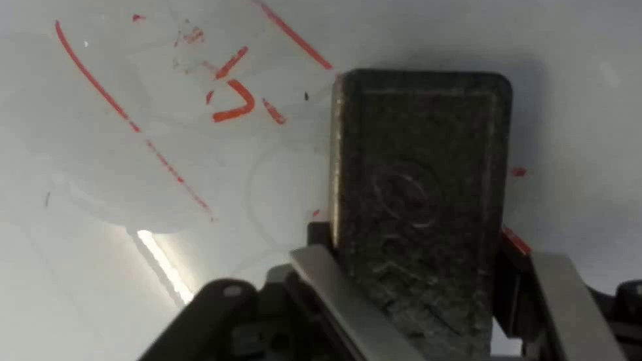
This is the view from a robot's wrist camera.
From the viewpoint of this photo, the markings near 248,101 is 7.1 in away.
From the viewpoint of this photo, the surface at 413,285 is 5.6 in away.
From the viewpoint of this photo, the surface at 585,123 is 6.4 in away.
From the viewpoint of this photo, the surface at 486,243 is 5.5 in away.
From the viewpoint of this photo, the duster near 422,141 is 5.3 in away.
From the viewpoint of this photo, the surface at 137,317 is 7.8 in away.
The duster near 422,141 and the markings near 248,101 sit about 2.9 in from each other.
